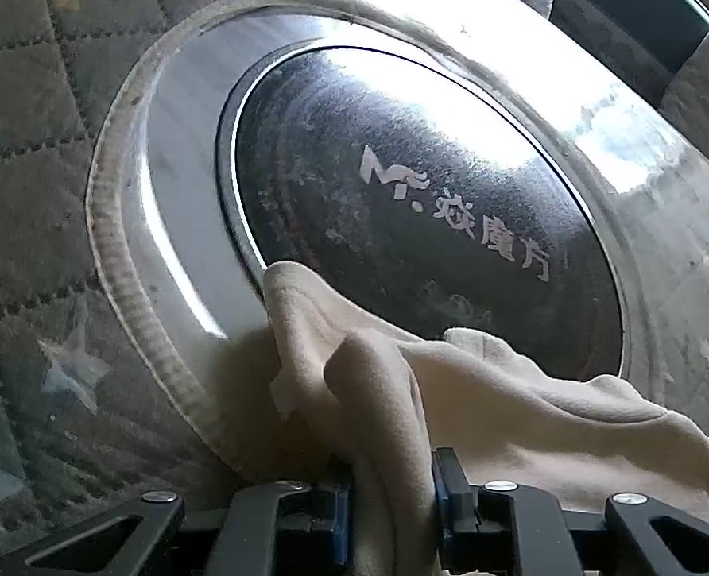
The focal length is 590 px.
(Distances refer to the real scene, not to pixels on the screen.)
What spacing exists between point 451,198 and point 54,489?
219 mm

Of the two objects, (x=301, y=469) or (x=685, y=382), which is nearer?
(x=301, y=469)

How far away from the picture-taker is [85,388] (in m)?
0.15

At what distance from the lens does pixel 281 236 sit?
8.61 inches

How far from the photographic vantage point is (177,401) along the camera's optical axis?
162 millimetres

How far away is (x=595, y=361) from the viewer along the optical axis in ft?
0.93

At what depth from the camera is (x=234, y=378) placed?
0.18 metres

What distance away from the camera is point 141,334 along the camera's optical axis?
0.17m

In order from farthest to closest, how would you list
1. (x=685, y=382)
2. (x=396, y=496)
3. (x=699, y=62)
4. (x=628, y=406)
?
1. (x=699, y=62)
2. (x=685, y=382)
3. (x=628, y=406)
4. (x=396, y=496)

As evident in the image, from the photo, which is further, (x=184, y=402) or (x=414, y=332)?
(x=414, y=332)

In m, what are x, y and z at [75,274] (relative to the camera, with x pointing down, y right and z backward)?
(-0.005, -0.084, -0.164)

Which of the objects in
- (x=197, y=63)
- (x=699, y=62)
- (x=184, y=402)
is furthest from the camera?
(x=699, y=62)

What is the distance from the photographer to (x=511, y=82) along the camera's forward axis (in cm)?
39.0

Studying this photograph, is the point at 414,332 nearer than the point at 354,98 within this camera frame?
Yes

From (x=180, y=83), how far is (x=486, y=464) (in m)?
0.19

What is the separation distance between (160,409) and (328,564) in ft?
0.26

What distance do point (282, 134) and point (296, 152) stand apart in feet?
0.03

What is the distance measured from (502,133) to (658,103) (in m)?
1.81

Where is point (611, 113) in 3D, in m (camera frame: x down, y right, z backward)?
(-0.157, 0.224, -0.473)

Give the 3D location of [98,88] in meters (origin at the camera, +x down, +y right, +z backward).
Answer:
(-0.077, -0.098, -0.203)

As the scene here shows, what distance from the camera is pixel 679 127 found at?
1710mm

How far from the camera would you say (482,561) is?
99 mm
